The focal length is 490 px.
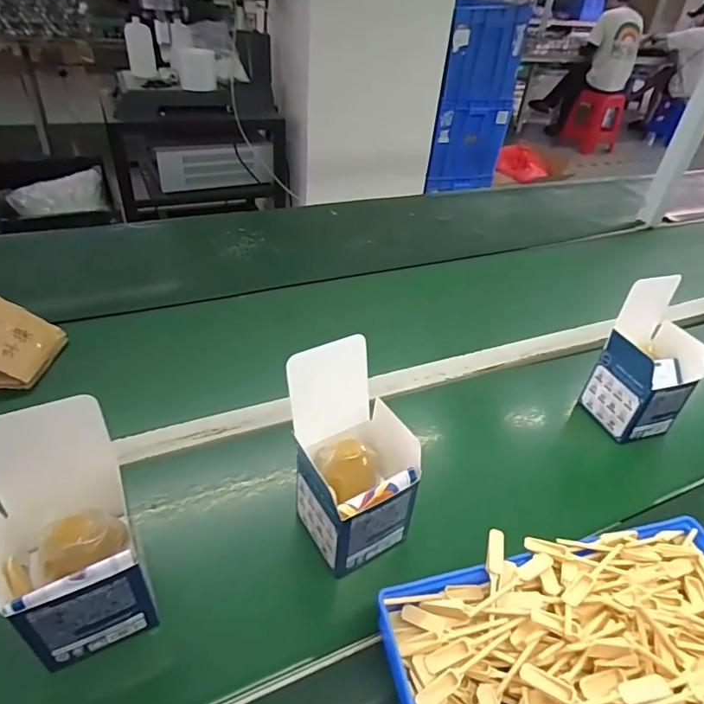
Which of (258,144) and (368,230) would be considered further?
(258,144)

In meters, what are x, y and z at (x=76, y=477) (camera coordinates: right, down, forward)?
(-0.212, 0.097, 0.379)

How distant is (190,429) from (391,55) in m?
2.11

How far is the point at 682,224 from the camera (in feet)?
3.77

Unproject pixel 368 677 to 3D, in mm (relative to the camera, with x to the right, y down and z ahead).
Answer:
(13, 252, 379)

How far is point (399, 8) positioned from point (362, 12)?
15.8 centimetres

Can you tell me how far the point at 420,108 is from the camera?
2.28 metres

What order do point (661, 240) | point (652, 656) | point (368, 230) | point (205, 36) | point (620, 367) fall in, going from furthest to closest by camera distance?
1. point (205, 36)
2. point (661, 240)
3. point (368, 230)
4. point (620, 367)
5. point (652, 656)

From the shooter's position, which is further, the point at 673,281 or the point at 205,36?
the point at 205,36

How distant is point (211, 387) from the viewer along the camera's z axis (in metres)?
0.78

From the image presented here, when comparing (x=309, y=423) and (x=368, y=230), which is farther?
(x=368, y=230)

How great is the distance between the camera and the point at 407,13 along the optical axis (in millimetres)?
2034

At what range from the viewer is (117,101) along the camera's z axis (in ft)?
6.21

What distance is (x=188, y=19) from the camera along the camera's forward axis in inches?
73.95

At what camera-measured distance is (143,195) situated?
6.980ft

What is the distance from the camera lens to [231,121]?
1978 millimetres

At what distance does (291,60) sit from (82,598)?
2234 millimetres

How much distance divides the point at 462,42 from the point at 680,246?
4.908 ft

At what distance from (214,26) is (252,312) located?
5.544ft

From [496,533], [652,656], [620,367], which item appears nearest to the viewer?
[652,656]

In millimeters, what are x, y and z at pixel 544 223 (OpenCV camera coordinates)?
(449, -299, 1134)

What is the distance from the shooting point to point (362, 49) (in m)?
2.08

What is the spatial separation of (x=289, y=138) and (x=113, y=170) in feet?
3.06
